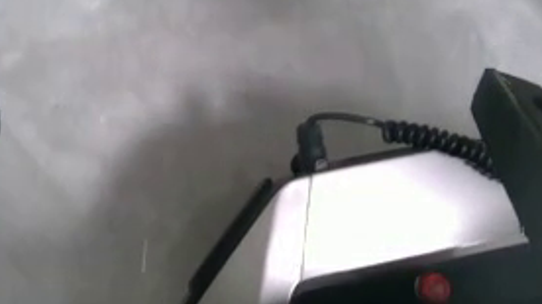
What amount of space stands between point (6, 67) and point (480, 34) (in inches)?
24.91

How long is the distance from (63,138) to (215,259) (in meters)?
0.318

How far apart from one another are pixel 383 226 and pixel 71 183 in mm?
399

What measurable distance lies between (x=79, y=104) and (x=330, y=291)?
0.407 meters

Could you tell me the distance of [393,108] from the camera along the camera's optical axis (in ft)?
2.840

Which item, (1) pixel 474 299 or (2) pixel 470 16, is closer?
(1) pixel 474 299

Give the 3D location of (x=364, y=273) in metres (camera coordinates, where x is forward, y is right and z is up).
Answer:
(0.573, 0.079, -0.105)

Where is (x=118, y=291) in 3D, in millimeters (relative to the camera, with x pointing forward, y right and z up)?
(774, -187, -170)

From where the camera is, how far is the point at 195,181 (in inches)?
31.77

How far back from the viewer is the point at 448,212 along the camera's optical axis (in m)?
0.589

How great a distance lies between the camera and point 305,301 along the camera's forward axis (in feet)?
1.847

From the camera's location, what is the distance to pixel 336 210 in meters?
0.569

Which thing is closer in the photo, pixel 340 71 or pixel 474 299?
pixel 474 299

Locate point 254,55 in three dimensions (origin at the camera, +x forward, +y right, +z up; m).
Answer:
(0.838, -0.024, 0.127)

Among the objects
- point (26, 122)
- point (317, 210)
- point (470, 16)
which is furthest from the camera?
point (470, 16)

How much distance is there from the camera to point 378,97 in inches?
34.13

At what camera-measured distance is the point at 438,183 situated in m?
0.587

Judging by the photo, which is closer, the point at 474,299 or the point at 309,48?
the point at 474,299

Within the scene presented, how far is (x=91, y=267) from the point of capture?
0.770 meters

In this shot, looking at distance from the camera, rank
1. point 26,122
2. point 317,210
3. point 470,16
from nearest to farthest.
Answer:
point 317,210 → point 26,122 → point 470,16

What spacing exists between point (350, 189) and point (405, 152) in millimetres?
61

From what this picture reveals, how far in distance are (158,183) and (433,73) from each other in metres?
0.396

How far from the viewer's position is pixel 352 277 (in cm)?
57.0
